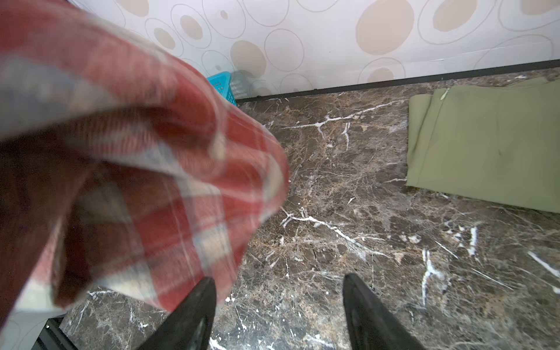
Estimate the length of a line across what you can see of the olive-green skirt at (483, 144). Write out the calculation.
True size: about 17.6 cm
Edge pixels: (483, 87), (483, 199)
Apparent size = 199 - 87 = 112 px
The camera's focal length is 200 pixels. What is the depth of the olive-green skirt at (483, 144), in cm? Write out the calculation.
Distance from the camera = focal length * true size / apparent size = 200 * 17.6 / 112 = 31.4 cm
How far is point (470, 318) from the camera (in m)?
0.248
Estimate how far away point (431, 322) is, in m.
0.260
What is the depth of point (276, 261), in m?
0.374
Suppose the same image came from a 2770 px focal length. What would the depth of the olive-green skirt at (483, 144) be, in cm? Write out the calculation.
Distance from the camera = focal length * true size / apparent size = 2770 * 17.6 / 112 = 435.3 cm
